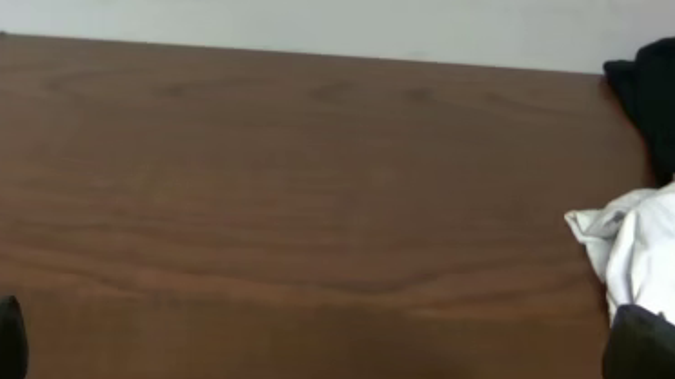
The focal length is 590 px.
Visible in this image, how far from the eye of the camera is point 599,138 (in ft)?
1.67

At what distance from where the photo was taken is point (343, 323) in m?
0.32

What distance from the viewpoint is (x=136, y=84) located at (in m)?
0.52

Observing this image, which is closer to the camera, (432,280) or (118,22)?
(432,280)

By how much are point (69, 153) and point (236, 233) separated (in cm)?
15.4

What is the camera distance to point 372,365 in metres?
0.30

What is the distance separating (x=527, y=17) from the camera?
1.920 feet

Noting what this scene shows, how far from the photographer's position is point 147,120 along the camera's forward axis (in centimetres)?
47.2

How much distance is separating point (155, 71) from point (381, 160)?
0.24 m

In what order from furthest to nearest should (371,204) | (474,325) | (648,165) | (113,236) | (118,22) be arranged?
(118,22) > (648,165) > (371,204) > (113,236) > (474,325)

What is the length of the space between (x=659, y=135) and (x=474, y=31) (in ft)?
0.65

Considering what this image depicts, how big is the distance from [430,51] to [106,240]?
387 millimetres

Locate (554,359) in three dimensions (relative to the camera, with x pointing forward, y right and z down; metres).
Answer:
(0.314, 0.111, 0.086)

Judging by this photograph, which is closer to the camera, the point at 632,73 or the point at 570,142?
the point at 570,142

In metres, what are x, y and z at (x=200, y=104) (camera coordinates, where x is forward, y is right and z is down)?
(0.499, -0.118, -0.074)

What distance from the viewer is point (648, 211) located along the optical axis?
34.2 centimetres

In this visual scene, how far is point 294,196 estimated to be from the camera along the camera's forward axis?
405 millimetres

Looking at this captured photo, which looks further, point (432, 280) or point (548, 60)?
point (548, 60)

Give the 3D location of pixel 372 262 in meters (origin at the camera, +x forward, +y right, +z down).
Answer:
(0.361, 0.021, 0.043)

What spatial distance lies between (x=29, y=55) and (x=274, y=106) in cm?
25.5

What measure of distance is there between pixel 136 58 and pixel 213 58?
7.4 centimetres

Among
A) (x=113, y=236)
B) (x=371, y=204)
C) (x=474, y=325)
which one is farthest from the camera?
(x=371, y=204)

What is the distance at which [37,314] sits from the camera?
0.31m
